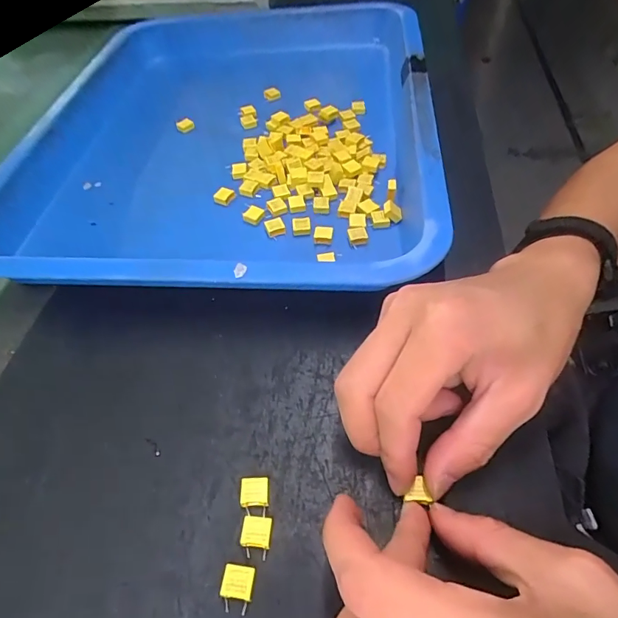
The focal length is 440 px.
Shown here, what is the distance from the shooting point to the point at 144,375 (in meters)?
0.259

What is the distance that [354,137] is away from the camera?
0.393 m

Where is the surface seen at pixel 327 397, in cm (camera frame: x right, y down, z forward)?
(1.0, 5.0, 24.7)

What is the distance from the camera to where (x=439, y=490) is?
0.203 metres

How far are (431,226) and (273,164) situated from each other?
150 mm

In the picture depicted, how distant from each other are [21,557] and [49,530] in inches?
0.60

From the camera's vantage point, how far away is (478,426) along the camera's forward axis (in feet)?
0.656

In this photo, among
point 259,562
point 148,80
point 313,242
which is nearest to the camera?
point 259,562

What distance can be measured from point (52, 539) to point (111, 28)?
66.6 cm

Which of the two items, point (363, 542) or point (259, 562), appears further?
point (259, 562)

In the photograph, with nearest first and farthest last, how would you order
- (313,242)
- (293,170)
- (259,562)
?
1. (259,562)
2. (313,242)
3. (293,170)

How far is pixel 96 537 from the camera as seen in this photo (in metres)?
0.204

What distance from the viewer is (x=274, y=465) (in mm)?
223

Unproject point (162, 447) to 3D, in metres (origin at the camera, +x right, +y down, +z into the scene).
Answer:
(-0.078, 0.074, 0.232)

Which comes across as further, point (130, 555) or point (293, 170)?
point (293, 170)

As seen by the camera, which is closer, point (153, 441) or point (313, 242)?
point (153, 441)

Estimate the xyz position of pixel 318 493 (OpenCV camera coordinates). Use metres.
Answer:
(0.004, 0.090, 0.213)

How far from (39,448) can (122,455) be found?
4.9 centimetres

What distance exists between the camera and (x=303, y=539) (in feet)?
0.656

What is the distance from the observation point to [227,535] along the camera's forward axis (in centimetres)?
20.3

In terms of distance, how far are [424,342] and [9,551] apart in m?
0.216

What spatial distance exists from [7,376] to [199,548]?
16.5 centimetres

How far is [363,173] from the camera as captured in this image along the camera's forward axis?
0.363 m
